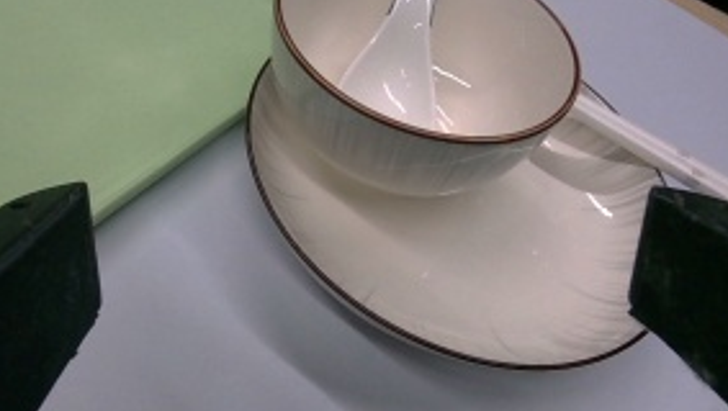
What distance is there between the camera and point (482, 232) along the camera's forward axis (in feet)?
0.786

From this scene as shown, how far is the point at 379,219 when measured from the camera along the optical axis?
0.749ft

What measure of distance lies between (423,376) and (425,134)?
0.276ft

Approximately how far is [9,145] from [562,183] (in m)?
0.237

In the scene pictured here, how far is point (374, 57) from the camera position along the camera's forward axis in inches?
9.13

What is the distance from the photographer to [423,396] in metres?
0.192

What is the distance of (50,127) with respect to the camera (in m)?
0.210

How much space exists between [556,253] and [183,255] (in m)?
0.152

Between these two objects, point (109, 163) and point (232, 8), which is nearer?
point (109, 163)

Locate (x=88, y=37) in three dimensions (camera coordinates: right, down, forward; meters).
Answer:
(-0.128, -0.078, 0.244)

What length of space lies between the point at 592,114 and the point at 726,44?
21.9 cm

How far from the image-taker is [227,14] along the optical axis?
0.920ft

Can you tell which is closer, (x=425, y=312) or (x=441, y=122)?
(x=425, y=312)

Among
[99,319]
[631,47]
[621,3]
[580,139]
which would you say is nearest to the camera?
[99,319]

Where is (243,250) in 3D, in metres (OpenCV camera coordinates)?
(-0.045, 0.016, 0.204)

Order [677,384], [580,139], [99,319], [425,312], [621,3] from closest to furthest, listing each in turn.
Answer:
[99,319] → [425,312] → [677,384] → [580,139] → [621,3]

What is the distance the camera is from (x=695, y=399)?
22.5 cm

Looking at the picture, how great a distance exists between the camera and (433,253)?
8.91 inches

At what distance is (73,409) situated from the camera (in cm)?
15.9

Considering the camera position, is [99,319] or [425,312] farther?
[425,312]

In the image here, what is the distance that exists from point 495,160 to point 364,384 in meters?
0.085

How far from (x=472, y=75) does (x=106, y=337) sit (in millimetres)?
183

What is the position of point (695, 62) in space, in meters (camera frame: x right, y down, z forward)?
(0.217, -0.095, 0.381)
